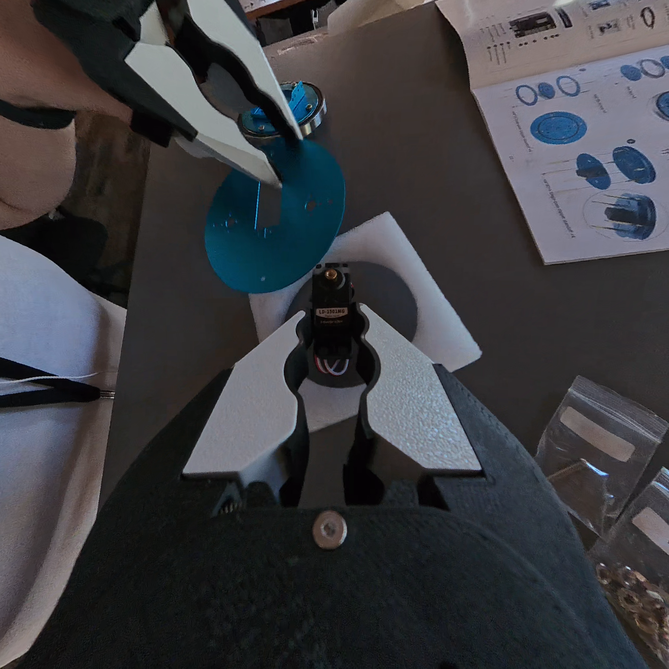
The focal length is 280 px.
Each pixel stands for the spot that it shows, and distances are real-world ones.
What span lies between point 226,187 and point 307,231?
9.3 cm

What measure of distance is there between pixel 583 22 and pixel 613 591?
0.435 m

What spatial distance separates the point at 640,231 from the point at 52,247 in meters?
2.137

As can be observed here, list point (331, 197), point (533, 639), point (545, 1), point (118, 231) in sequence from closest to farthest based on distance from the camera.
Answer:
point (533, 639), point (331, 197), point (545, 1), point (118, 231)

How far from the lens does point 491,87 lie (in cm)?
26.4

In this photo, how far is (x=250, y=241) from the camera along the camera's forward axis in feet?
0.669

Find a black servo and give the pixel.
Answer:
(331, 307)

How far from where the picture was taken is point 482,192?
0.715ft

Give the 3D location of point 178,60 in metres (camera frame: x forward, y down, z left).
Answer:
(0.156, -0.152, 0.087)

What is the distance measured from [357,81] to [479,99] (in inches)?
5.36

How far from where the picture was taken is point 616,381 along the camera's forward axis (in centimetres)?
15.0

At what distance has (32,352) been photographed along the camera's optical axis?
0.204 meters

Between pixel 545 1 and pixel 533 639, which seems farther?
pixel 545 1

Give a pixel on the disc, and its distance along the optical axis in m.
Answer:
(275,231), 0.198 m

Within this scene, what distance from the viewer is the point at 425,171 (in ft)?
0.782

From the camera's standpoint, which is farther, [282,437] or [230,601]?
[282,437]

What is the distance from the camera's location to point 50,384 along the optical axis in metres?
0.205

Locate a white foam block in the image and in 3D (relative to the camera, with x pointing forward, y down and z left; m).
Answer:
[427, 289], at (0.191, -0.031, -0.063)

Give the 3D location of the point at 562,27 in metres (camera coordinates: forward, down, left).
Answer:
(0.262, -0.287, -0.213)

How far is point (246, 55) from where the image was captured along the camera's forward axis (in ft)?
0.576

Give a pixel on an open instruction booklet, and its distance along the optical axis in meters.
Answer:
[579,144], 0.220 meters
